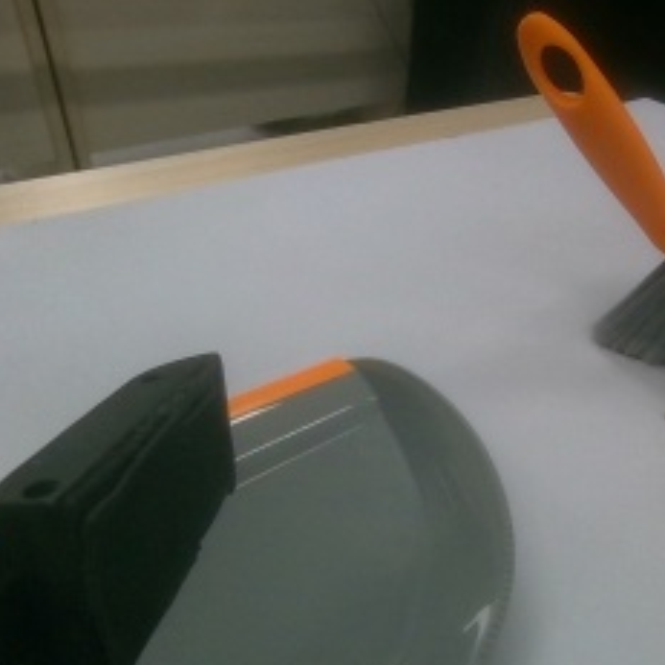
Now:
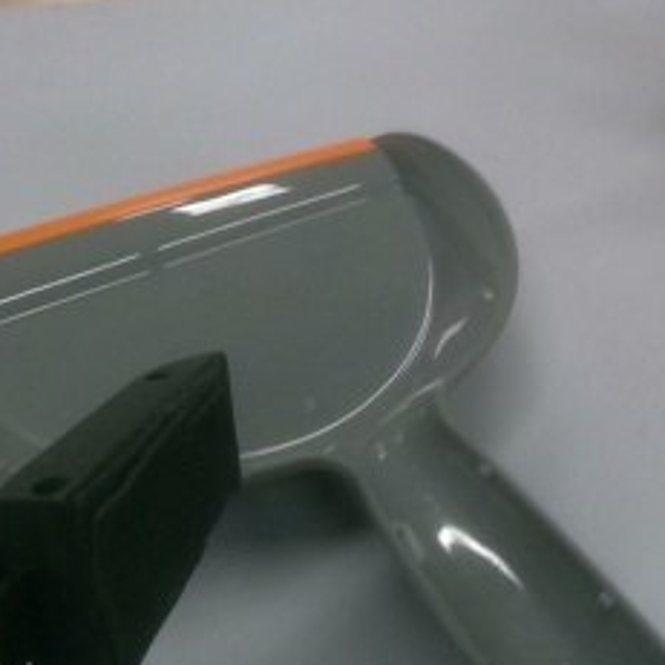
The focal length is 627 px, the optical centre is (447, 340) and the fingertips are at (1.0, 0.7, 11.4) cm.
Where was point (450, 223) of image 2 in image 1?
[435, 454]
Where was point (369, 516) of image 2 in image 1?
out of view
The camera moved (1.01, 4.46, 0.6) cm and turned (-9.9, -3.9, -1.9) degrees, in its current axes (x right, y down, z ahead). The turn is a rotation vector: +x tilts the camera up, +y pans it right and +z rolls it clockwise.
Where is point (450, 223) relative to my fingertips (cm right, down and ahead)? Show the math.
In image 1: (435, 454)
Lens distortion: small
Corrected for the turn = (435, 454) rotated by (9.9, 3.9, 1.9) degrees = (476, 345)
Disparity in y = 345 − 223 = 122 px
Pixels from centre = 345 − 340 = 5 px
Depth = (focal length × move down − pixels from centre × move ahead) / disparity = (627 × 4.46 − 5 × 0.6) / 122 = (2796.42 − 3) / 122 = 2793.42 / 122 = 22.9 cm
Right of the camera = (x − centre x) × depth / focal length = (450 − 447) × 22.9 / 627 = 0.1 cm
Down from the camera = (y − centre y) × depth / focal length = (223 − 340) × 22.9 / 627 = -4.3 cm
Offset = (right, down, depth) − fingertips = (0.1, -4.3, 22.9) − (1.0, 0.7, 11.4) = (-0.9, -5.0, 11.5) cm
Is that point where the fingertips would close? no
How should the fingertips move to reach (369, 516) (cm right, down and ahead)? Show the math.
In image 1: out of view, so can't triangulate
Estimated depth ≈ 15.7 cm
Right of the camera = (x − centre x) × depth / focal length = (369 − 447) × 15.7 / 627 = -2.0 cm
Down from the camera = (y − centre y) × depth / focal length = (516 − 340) × 15.7 / 627 = 4.4 cm
Offset = (right, down, depth) − fingertips = (-2.0, 4.4, 15.7) − (1.0, 0.7, 11.4) = (-3.0, 3.7, 4.3) cm
Is that point where the fingertips would close? no
